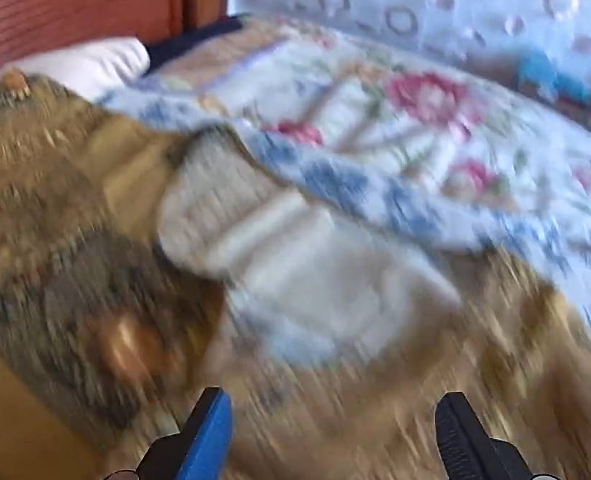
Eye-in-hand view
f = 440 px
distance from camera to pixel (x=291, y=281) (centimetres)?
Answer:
20.5 centimeters
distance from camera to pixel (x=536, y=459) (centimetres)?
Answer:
13.7 centimeters
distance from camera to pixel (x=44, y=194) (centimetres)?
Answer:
23.5 centimeters
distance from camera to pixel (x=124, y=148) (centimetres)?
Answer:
26.8 centimeters
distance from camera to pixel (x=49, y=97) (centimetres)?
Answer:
27.7 centimeters
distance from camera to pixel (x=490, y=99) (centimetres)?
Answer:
104.8 centimeters
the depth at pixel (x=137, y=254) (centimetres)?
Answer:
20.5 centimeters
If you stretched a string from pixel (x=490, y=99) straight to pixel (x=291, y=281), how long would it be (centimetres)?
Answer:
106.4 centimeters
